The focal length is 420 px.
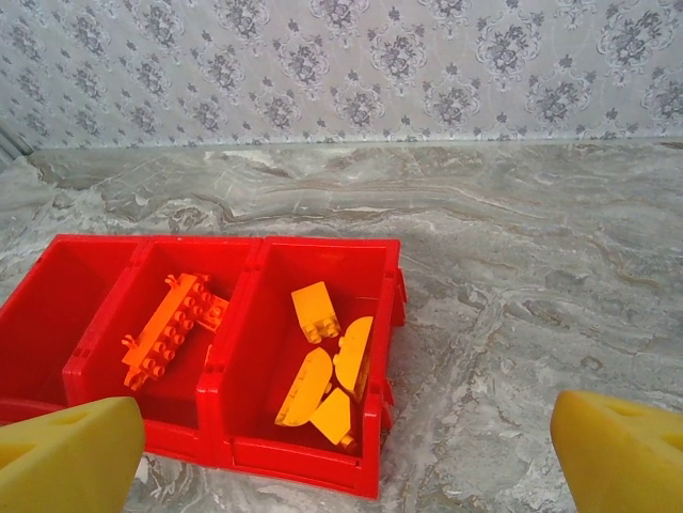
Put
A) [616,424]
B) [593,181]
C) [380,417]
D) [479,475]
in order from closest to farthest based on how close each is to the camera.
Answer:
[616,424] < [380,417] < [479,475] < [593,181]

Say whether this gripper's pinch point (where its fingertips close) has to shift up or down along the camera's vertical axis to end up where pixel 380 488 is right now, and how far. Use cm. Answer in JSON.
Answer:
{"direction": "down", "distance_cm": 13.2}

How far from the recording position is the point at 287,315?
15.24 inches

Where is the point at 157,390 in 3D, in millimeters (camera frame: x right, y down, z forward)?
(-170, 123, 380)

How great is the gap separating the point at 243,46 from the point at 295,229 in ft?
0.773

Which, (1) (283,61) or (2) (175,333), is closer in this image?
(2) (175,333)

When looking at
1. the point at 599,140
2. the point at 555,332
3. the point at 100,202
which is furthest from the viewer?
the point at 100,202

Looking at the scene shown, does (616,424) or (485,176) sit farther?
(485,176)

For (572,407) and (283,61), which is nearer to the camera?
(572,407)

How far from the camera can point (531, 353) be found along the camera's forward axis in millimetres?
335

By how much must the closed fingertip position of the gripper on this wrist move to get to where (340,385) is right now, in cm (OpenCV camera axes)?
(-0.3, 6.5, 23.5)

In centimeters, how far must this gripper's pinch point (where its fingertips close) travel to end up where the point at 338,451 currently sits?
24.1

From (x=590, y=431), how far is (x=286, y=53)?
51.7 cm

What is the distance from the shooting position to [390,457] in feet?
1.018

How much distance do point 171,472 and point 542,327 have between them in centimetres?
32.9

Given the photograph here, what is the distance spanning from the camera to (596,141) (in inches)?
18.27

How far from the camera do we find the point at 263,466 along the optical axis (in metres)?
0.290

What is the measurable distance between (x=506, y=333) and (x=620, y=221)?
166mm

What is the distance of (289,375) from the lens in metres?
0.363

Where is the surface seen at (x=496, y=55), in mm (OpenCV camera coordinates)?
(164, -216, 442)

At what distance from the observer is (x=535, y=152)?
1.548 ft

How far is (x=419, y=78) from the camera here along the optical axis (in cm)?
48.4

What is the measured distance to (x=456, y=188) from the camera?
46.3 cm

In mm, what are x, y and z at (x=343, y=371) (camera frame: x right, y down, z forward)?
(0, 89, 324)

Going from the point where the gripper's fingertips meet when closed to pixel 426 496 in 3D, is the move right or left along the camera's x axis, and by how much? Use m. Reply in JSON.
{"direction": "right", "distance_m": 0.057}

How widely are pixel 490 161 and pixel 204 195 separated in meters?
0.362

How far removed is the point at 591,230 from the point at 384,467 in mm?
287
